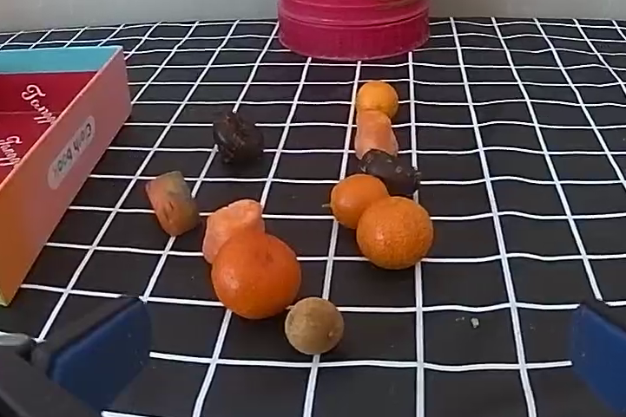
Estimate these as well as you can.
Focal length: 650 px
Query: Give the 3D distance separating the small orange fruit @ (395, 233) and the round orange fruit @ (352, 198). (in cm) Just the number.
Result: 4.1
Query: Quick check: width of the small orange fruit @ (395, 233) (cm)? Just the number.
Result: 3.9
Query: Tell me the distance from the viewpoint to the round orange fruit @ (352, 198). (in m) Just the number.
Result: 0.348
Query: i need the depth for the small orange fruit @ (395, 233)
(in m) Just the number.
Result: 0.317
